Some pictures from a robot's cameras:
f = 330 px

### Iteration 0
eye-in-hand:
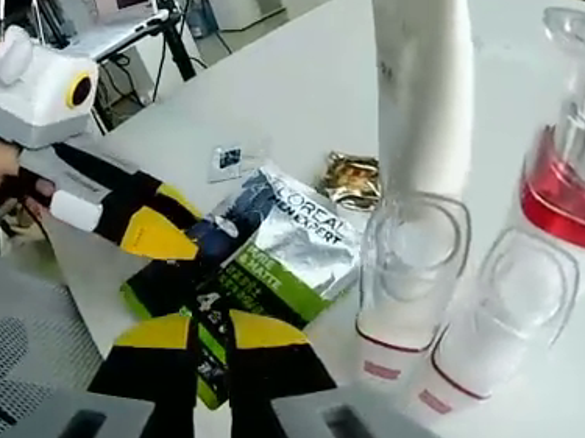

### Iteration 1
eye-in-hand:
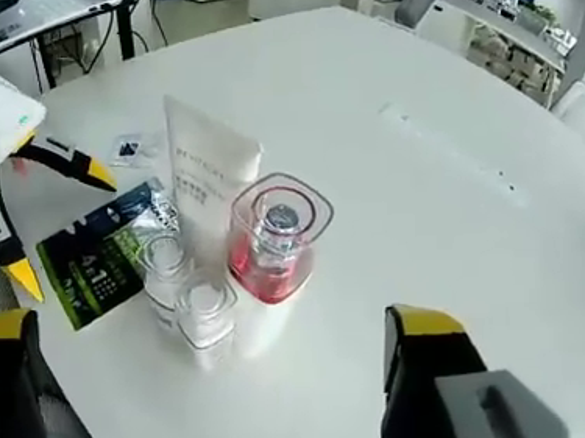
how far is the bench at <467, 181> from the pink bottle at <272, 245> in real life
~411 mm
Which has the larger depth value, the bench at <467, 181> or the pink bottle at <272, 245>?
The bench
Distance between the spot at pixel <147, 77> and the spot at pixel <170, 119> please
~441 mm
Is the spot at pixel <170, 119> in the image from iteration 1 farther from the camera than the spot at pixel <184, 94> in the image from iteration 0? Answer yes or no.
No
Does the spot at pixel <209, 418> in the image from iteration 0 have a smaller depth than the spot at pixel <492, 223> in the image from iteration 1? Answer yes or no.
Yes
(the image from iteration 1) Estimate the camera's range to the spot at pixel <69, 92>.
~437 mm
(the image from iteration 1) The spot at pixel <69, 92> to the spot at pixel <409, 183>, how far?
~561 mm
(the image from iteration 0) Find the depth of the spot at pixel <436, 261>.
~75 mm
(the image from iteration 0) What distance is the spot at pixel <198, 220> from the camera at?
~242 mm
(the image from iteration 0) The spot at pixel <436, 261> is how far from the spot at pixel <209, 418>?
~154 mm
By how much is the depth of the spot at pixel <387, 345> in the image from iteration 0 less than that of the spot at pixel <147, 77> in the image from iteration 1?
398 mm
